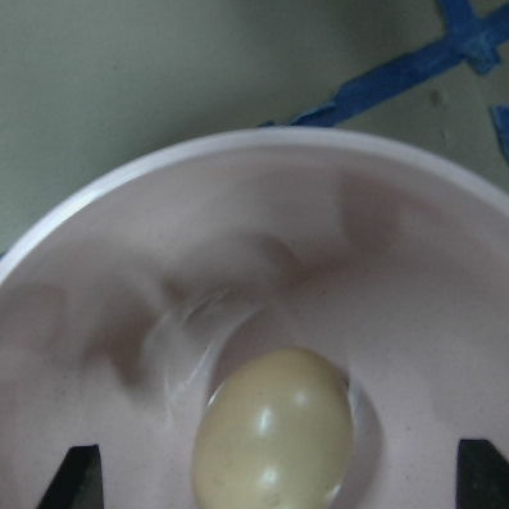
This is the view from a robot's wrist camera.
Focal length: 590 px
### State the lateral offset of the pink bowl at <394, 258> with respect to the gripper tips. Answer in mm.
right by 32 mm

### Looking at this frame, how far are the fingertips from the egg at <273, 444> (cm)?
about 0.9 cm

